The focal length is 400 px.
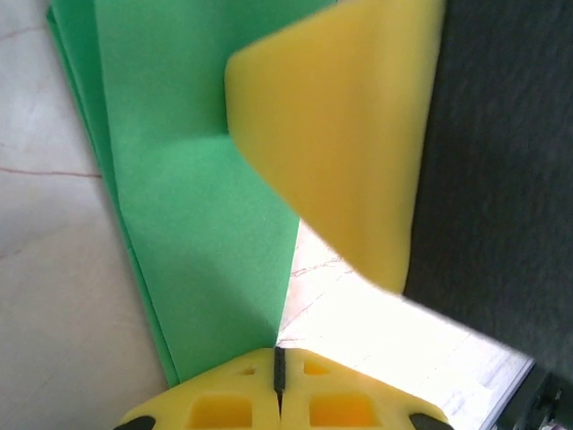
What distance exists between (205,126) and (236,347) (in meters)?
0.045

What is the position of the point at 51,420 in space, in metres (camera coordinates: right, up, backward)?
(-0.037, -0.032, -0.061)

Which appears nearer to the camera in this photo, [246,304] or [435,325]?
[246,304]

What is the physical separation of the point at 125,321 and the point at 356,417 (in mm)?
43

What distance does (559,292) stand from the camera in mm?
41

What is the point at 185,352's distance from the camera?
0.242ft

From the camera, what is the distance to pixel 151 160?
0.199 feet

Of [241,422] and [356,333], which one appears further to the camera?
[356,333]

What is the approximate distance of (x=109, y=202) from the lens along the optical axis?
0.195 ft

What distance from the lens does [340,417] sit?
0.228 ft

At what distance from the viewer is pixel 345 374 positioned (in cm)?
7.5

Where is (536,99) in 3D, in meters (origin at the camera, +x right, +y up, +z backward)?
(0.021, 0.010, -0.034)

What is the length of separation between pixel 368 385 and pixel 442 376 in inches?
5.07

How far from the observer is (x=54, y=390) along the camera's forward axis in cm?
6.0

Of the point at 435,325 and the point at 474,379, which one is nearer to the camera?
the point at 435,325

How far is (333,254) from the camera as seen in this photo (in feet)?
0.332
